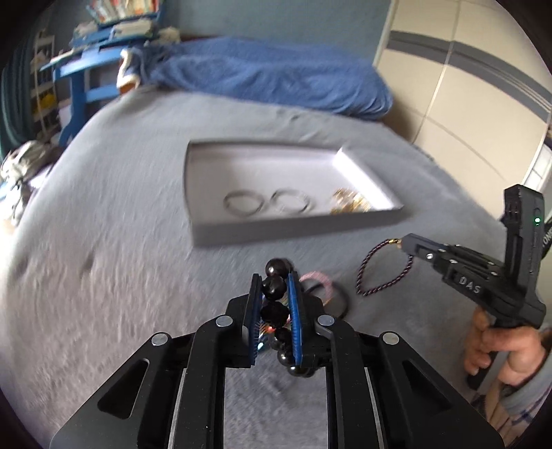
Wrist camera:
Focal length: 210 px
measured depth of point [166, 237] = 20 centimeters
measured depth of point [328, 149] = 39 centimeters
point [196, 179]/point [365, 325] closer to camera = point [365, 325]
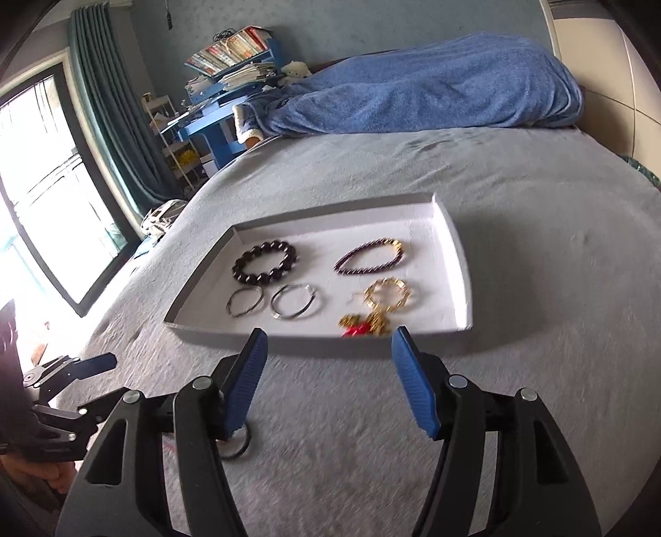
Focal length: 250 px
measured depth of point [397, 302] = 21 centimeters
measured depth of point [477, 300] = 20 centimeters
point [335, 393]/point [373, 167] closer to camera = point [335, 393]
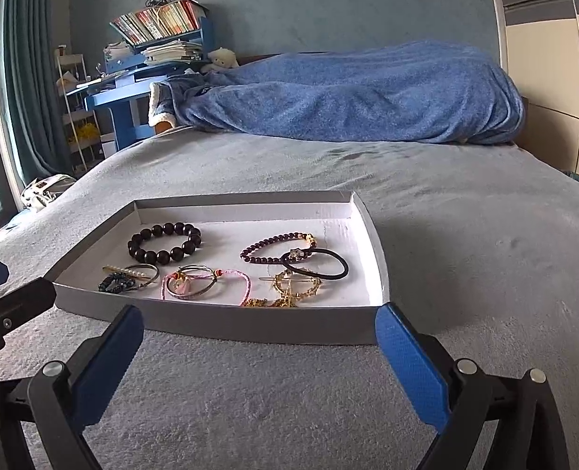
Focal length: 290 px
measured depth of point [218, 311] = 18 centimeters
measured depth of point [414, 428] = 13 centimeters
point [282, 377]/point [288, 252] closer to camera = point [282, 377]
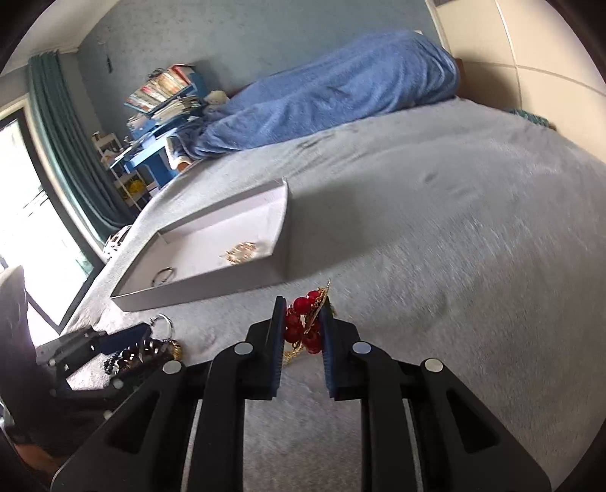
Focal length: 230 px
measured depth of point [377, 271] = 20 centimeters
measured depth of point [407, 380] = 6 centimeters
point [482, 168]/point [328, 76] closer to camera = point [482, 168]
